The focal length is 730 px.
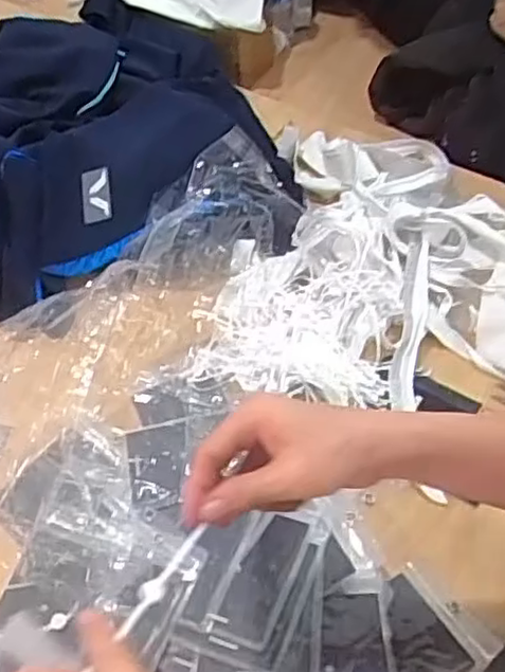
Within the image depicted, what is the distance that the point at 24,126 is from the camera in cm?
80.1

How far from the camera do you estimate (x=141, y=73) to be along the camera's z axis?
0.855m

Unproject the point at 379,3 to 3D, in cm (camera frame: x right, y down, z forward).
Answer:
(20.2, -53.0, 114.7)

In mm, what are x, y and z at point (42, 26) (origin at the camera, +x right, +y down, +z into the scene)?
(-260, -384, 883)

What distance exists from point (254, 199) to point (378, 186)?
16.5 centimetres

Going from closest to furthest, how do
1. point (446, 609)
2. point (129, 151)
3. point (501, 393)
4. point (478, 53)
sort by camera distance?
point (446, 609)
point (501, 393)
point (129, 151)
point (478, 53)

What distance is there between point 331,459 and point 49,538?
284mm

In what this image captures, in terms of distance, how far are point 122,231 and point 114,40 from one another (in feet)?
0.960

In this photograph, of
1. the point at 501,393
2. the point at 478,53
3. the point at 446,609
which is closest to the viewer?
the point at 446,609

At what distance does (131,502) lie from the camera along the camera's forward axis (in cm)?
59.3

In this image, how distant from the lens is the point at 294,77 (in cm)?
105.3

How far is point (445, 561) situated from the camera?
58.0 cm

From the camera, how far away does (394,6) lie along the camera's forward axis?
1.160 m

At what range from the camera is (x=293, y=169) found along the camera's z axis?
33.54 inches

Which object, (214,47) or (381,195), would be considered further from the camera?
(214,47)

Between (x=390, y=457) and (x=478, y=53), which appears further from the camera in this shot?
(x=478, y=53)

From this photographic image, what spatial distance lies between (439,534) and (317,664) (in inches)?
5.82

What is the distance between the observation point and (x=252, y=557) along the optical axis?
1.840 feet

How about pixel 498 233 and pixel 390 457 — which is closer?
pixel 390 457

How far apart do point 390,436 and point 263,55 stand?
0.743 m

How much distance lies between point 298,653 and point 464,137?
0.592 metres

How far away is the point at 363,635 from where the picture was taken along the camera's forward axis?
0.527 metres

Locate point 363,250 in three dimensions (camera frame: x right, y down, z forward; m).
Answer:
(0.106, -0.082, 0.698)
